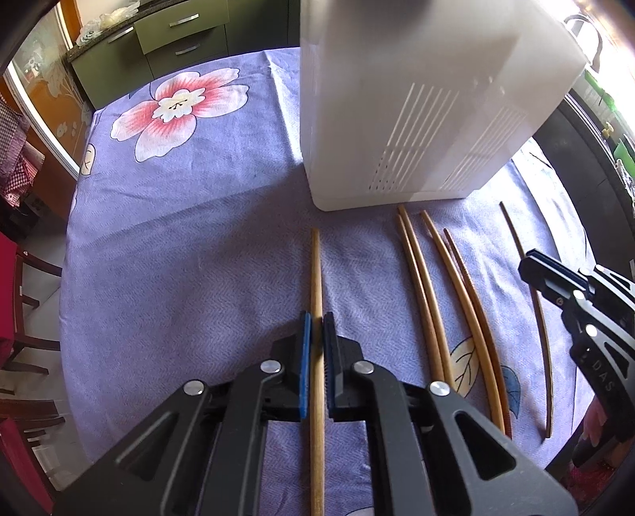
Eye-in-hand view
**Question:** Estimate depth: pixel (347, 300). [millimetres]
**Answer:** about 134 mm

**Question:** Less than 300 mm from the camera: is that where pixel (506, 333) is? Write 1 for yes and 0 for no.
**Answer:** 1

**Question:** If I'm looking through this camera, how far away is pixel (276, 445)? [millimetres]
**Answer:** about 103 mm

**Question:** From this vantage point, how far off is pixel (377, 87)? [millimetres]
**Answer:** about 66 mm

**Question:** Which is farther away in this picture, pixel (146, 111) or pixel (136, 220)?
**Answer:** pixel (146, 111)

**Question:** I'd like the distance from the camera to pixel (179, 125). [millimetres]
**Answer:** about 177 mm

